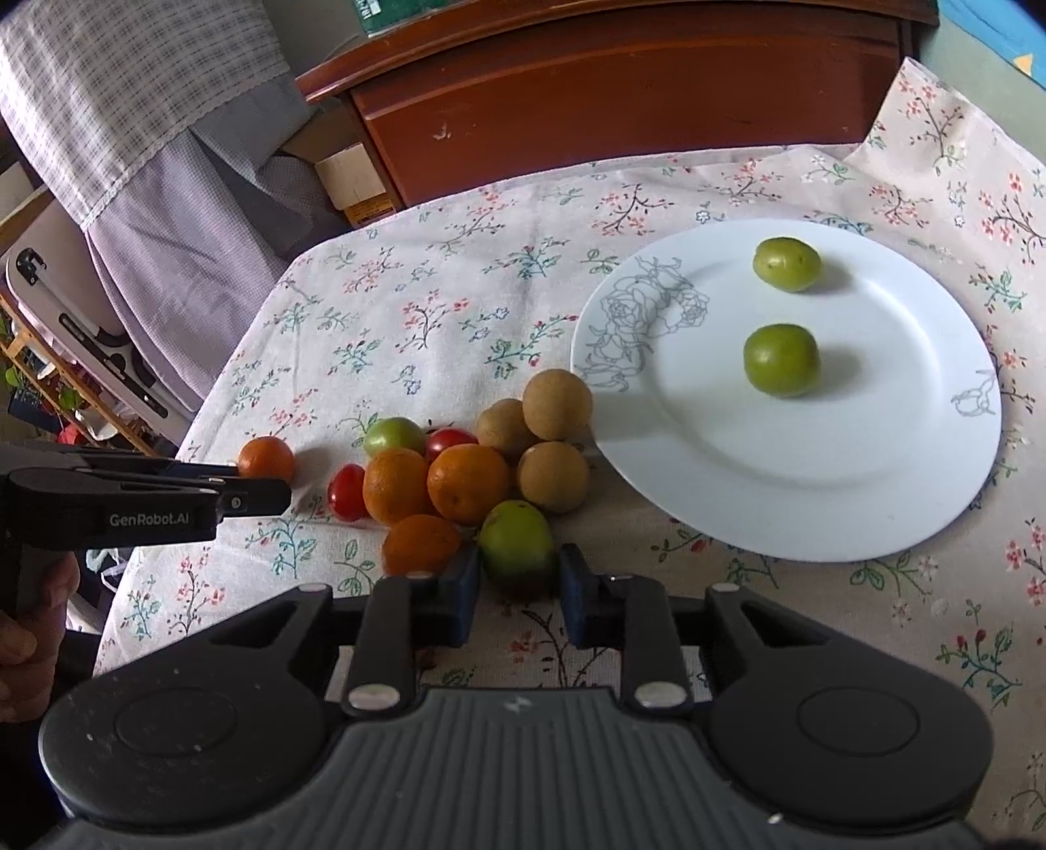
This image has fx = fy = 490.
Query: With the green fruit at x=782, y=361 as the reference, is the orange at x=470, y=479 to its left or right in the image?
a. right b. left
Result: b.
Query: What horizontal direction, left or right, takes the white plate at x=862, y=467 to the orange at x=470, y=479 in this picture?
a. right b. left
Result: b.
Query: Compared with the brown fruit at x=554, y=470, is the white plate at x=862, y=467 on the right or the left in the picture?
a. right b. left
Result: a.
Query: Compared with 60 millimeters, is the brown fruit at x=554, y=470 narrower?
a. No b. Yes
Result: b.
